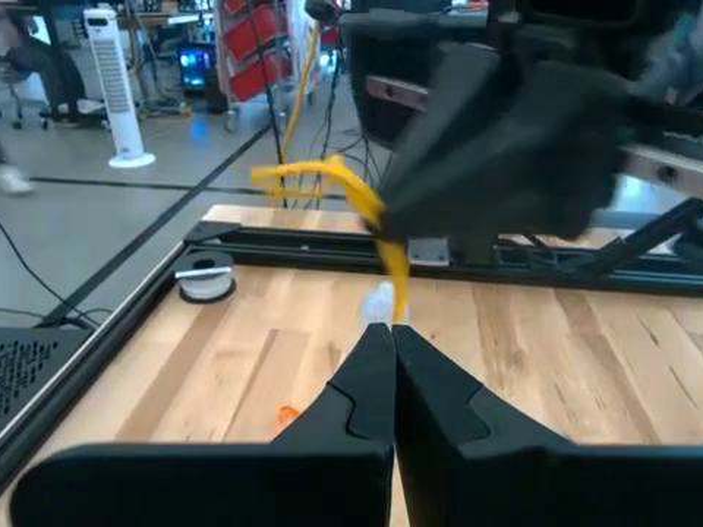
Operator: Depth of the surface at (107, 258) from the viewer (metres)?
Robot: It's about 2.173 m away.
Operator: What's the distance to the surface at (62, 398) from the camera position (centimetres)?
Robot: Its depth is about 39.6 cm.
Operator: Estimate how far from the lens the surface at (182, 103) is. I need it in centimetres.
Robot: Maybe 426.8 cm.
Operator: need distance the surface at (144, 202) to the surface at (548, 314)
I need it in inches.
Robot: About 103.7 in.
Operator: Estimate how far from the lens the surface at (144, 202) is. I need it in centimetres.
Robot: I'd say 272.0 cm.
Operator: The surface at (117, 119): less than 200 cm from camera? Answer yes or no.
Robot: no
